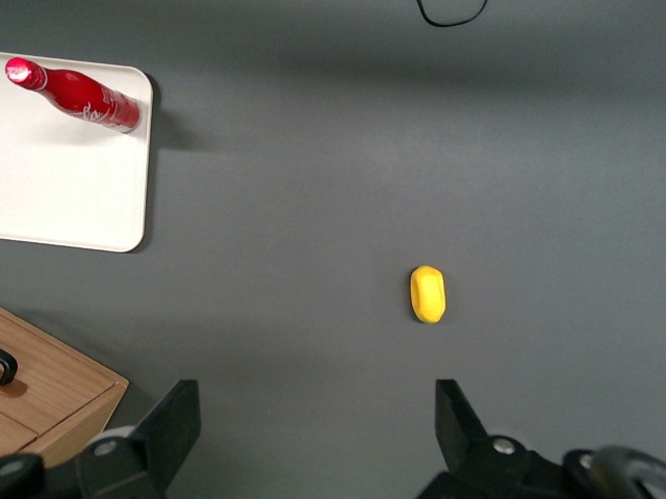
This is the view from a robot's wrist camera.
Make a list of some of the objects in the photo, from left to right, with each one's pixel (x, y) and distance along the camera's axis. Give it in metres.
- wooden drawer box: [58, 398]; 0.515 m
- white tray: [65, 180]; 0.590 m
- red bottle: [75, 94]; 0.454 m
- yellow oval object: [428, 294]; 0.553 m

